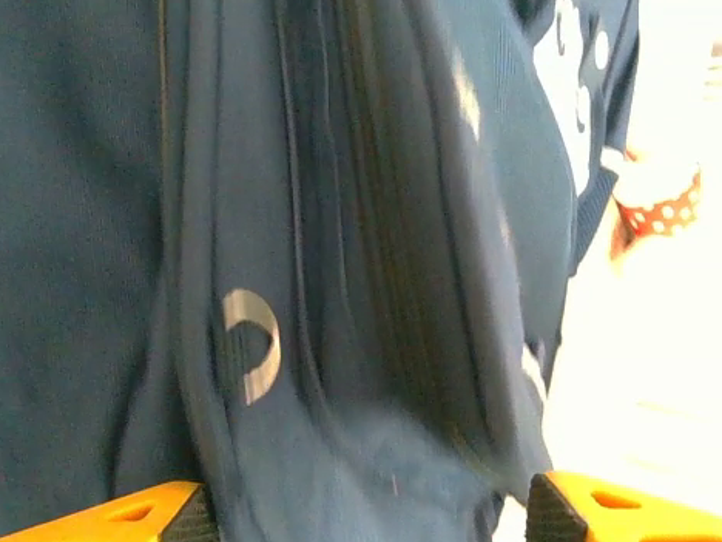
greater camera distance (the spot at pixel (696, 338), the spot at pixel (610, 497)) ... the spot at pixel (696, 338)
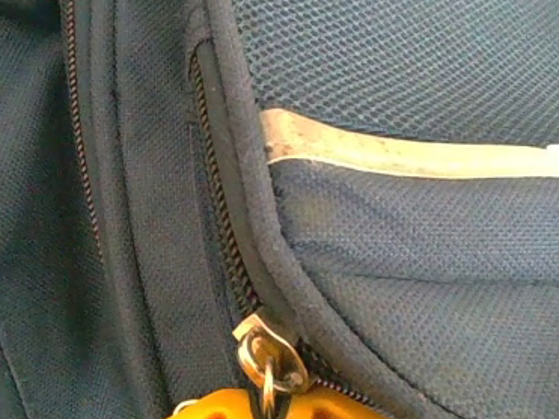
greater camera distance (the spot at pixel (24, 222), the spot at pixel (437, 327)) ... the spot at pixel (24, 222)
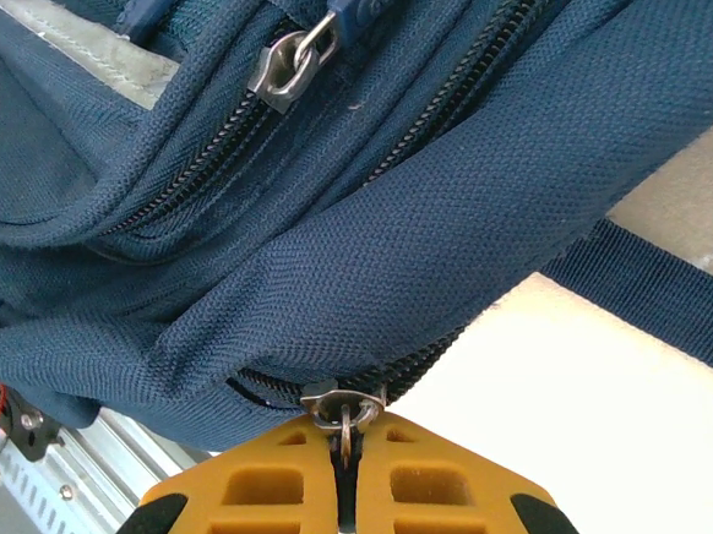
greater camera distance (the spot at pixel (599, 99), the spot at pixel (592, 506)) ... the spot at pixel (592, 506)
